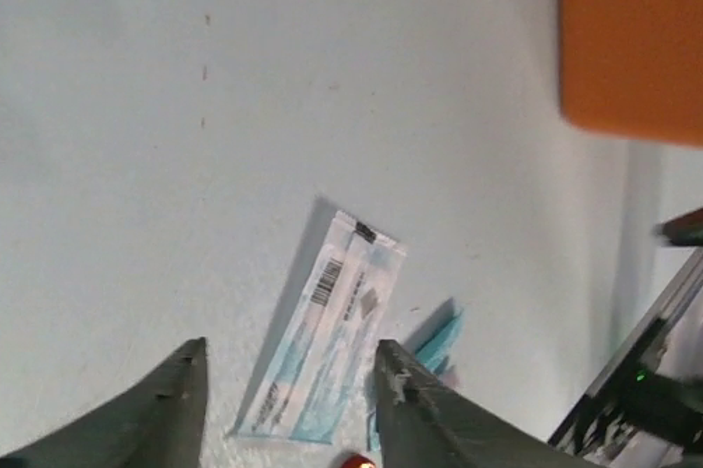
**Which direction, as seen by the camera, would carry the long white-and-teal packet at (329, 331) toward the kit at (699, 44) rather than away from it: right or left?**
right

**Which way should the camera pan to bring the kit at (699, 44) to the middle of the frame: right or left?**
right

